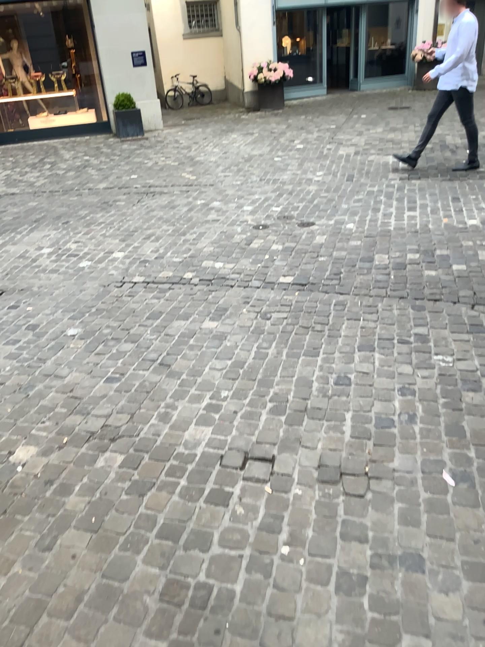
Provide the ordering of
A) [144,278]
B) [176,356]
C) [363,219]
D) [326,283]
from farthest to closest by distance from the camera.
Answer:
[363,219]
[144,278]
[326,283]
[176,356]

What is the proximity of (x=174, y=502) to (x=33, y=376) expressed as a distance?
1.34m

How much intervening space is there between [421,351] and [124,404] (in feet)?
5.34

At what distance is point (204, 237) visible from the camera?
4898 millimetres

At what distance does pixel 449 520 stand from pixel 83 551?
50.8 inches

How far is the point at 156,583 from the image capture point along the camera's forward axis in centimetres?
172

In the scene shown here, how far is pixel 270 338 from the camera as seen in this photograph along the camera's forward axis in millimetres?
3191

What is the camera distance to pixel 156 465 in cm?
226

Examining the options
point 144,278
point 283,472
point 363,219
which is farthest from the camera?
point 363,219

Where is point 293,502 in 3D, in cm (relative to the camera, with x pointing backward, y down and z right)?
(-202, 71, 20)

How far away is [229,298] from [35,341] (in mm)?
1313

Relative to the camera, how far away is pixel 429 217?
4848 mm

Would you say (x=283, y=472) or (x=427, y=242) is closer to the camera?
(x=283, y=472)

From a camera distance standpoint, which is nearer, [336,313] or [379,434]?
[379,434]

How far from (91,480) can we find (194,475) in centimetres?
43

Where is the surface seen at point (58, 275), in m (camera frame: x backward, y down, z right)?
(-4.43, -0.34, -1.52)

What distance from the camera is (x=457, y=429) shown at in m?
2.32

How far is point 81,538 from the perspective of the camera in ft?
6.29

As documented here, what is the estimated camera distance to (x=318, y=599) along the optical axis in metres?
1.64

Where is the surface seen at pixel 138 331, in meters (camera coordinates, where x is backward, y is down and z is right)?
(-3.40, 0.09, -0.65)

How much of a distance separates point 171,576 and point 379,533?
28.5 inches

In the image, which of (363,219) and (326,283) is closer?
(326,283)

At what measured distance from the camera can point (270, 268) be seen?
4199 mm
